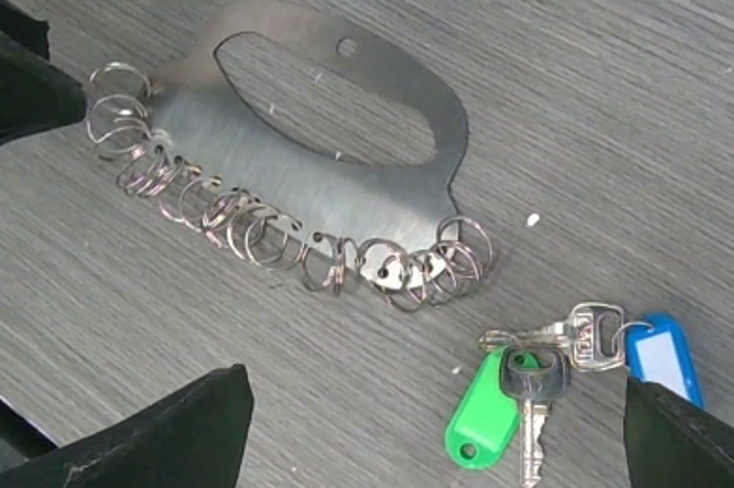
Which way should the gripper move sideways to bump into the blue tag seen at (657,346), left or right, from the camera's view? right
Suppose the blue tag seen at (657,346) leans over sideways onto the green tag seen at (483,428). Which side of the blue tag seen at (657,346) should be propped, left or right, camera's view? left
